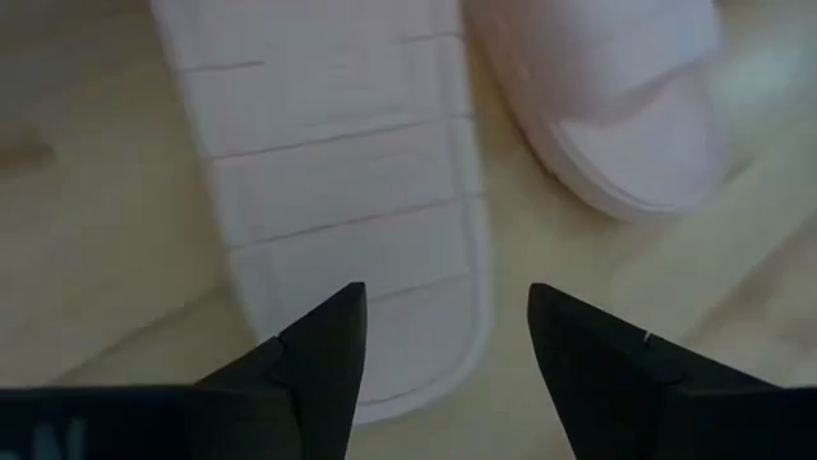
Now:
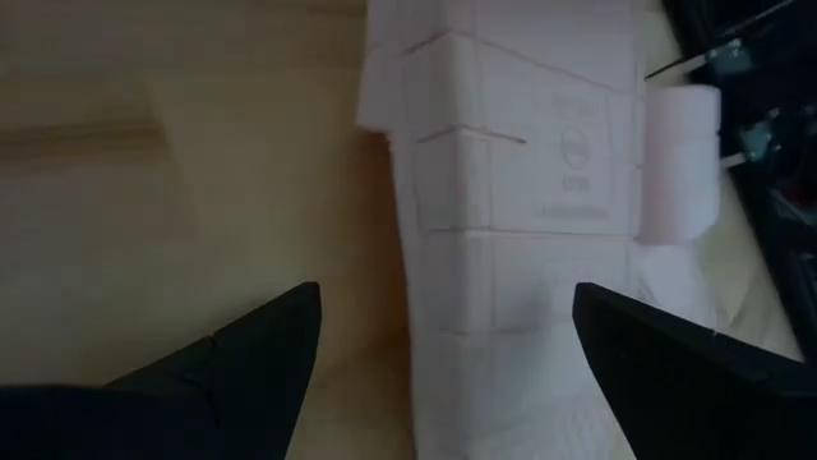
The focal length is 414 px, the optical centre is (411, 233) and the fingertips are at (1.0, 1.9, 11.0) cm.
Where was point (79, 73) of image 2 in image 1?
out of view
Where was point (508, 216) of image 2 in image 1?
[251, 140]
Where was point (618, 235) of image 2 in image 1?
[431, 121]
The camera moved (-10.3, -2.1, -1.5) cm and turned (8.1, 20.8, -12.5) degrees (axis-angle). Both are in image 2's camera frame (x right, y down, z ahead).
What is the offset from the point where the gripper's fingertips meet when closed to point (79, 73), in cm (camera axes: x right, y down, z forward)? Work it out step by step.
Same point in image 1: out of view, so can't triangulate
Depth: about 10.3 cm
Right of the camera = (x - centre x) * depth / focal length = (79 - 411) * 10.3 / 414 = -8.3 cm
Down from the camera = (y - centre y) * depth / focal length = (73 - 233) * 10.3 / 414 = -4.0 cm
From the fingertips = (right, down, depth) - fingertips = (-8.3, -4.0, 10.3) - (1.0, 1.9, 11.0) = (-9.3, -5.9, -0.7) cm
Would the fingertips close on that exact spot? no
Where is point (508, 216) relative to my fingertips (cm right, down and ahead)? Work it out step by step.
Same point in image 1: (251, 140)
Lens distortion: small
Corrected for the turn = (251, 140) rotated by (-8.1, -20.8, 12.5) degrees = (75, 129)
Disparity in x = 75 - 508 = -433 px
Pixels from centre = 75 - 411 = -336 px
Depth = (focal length * move right - pixels from centre * move ahead) / disparity = (414 * (-10.3) - (-336) * (-1.5)) / (-433) = (-4264.2 - 504) / (-433) = -4768.2 / (-433) = 11.0 cm
Right of the camera = (x - centre x) * depth / focal length = (508 - 411) * 11.0 / 414 = 2.6 cm
Down from the camera = (y - centre y) * depth / focal length = (216 - 233) * 11.0 / 414 = -0.5 cm
From the fingertips = (right, down, depth) - fingertips = (2.6, -0.5, 11.0) - (1.0, 1.9, 11.0) = (1.6, -2.4, 0.0) cm
Would the fingertips close on that exact spot? no
